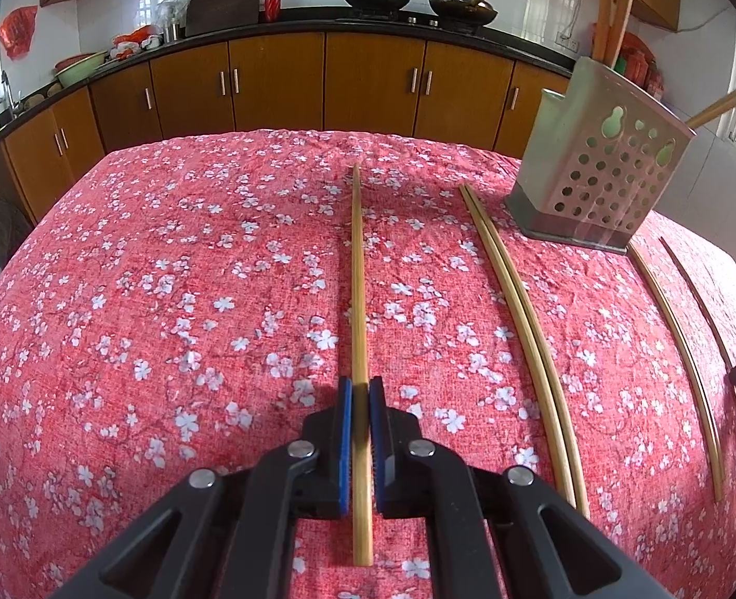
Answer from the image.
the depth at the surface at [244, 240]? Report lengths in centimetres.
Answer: Roughly 19 cm.
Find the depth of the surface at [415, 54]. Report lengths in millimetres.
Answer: Estimated at 958 mm.
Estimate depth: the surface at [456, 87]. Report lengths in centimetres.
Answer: 106 cm or so.
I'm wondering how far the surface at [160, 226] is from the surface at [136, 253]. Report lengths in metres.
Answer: approx 0.03 m
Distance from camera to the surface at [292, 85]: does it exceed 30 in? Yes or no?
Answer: Yes.
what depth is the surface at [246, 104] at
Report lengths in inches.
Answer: Close to 43 in.
